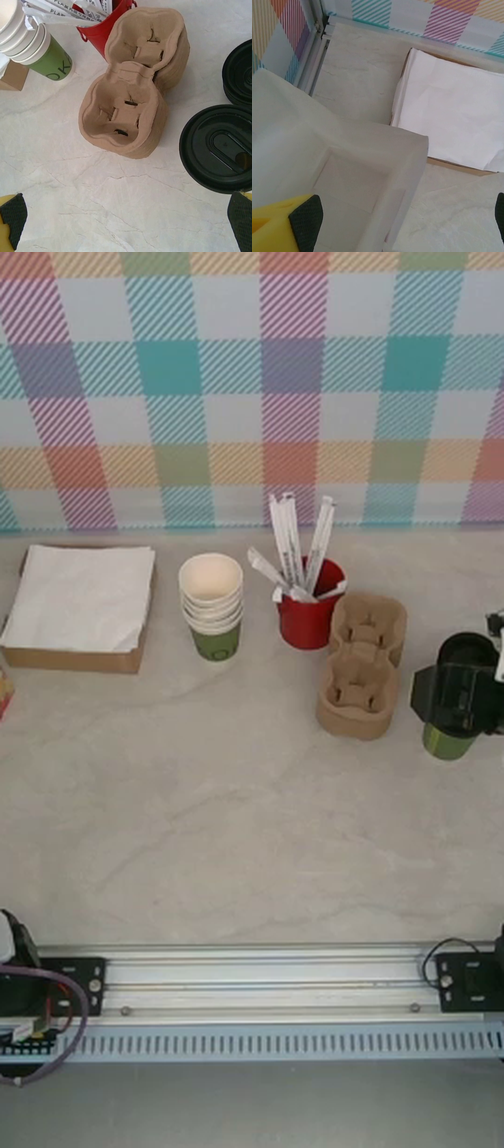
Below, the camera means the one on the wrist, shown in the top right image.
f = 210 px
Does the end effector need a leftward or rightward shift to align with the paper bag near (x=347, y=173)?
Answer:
Left.
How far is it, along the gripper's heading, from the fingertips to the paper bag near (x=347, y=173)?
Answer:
22.5 centimeters.
